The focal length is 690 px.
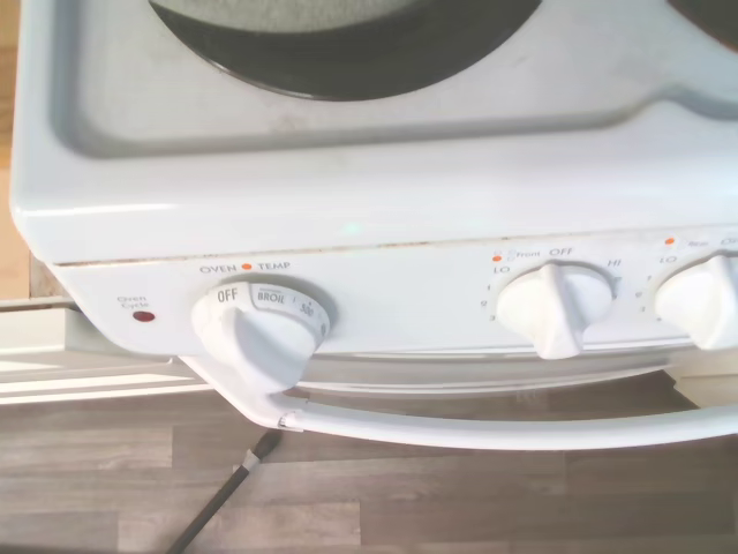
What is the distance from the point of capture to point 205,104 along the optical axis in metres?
0.276

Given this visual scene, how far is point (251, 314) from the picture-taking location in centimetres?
29.0

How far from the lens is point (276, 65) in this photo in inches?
10.70

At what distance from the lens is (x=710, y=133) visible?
25.8cm

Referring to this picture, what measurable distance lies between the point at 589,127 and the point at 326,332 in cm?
14.2

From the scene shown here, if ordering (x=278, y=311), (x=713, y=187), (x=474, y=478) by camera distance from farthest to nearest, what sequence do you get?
(x=474, y=478) → (x=278, y=311) → (x=713, y=187)

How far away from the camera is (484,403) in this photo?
44.41 inches

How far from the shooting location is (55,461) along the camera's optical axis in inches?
45.35

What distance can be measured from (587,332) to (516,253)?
8.3 centimetres

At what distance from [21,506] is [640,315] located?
1.135m

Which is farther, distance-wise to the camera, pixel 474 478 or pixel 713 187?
pixel 474 478

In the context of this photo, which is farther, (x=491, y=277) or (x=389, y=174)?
(x=491, y=277)

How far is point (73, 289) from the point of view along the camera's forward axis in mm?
300

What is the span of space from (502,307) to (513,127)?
0.080m

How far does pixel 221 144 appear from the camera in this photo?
0.273 metres

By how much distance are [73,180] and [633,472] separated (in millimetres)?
1060

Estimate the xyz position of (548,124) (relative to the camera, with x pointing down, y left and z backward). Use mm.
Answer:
(-61, -66, -272)

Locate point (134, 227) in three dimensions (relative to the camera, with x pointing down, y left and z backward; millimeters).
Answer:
(-21, 94, -268)

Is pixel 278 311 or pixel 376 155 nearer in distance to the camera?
pixel 376 155

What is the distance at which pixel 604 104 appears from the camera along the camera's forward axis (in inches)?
10.70

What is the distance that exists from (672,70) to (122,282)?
0.240 m

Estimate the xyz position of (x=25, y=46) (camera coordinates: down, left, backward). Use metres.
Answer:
(-0.093, 0.140, -0.275)

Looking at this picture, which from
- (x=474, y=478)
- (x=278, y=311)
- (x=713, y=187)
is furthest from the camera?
(x=474, y=478)
